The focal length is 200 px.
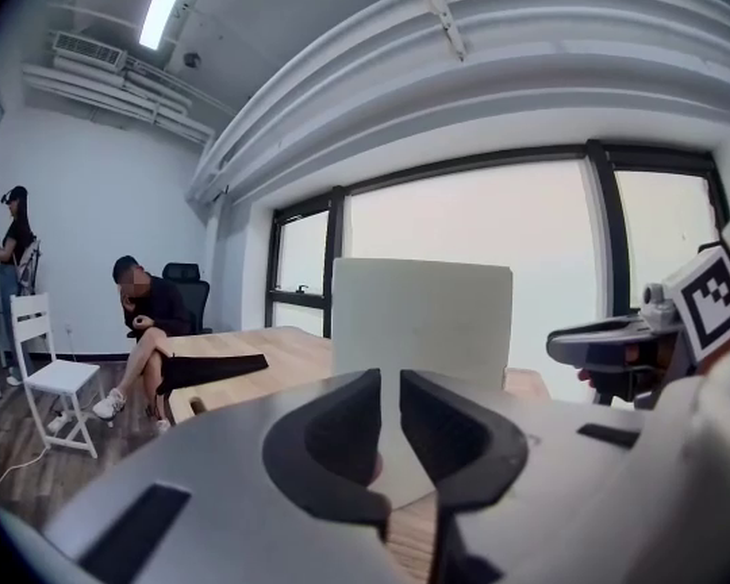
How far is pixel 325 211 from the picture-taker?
163.7 cm

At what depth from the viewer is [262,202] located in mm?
1809

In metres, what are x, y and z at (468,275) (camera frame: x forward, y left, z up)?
(0.204, -0.112, 0.017)

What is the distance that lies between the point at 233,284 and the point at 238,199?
3.321 feet

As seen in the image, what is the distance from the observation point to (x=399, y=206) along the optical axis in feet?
4.148

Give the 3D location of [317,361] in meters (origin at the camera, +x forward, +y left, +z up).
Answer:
(0.774, 0.185, -0.268)

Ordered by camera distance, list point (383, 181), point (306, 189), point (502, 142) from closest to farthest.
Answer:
point (502, 142), point (383, 181), point (306, 189)

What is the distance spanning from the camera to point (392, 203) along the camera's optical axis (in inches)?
50.99

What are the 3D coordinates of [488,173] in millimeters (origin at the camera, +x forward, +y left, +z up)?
(911, -695, 665)

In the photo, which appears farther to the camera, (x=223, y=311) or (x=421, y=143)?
(x=223, y=311)

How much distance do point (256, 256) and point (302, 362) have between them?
5.251ft

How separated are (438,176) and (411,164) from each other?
18.7 centimetres

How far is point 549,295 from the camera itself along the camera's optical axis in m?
0.768

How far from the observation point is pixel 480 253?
972 mm

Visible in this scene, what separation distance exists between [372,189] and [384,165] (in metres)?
0.257

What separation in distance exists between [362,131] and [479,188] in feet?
2.551

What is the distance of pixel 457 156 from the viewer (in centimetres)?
94.1

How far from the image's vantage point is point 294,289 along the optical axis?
76.29 inches

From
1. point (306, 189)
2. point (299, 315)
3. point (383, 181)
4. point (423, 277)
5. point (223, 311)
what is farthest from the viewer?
point (223, 311)

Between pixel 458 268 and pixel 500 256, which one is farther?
pixel 500 256

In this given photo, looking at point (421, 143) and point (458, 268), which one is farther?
point (421, 143)

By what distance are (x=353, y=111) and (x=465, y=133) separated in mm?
668

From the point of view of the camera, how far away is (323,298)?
153.4 cm
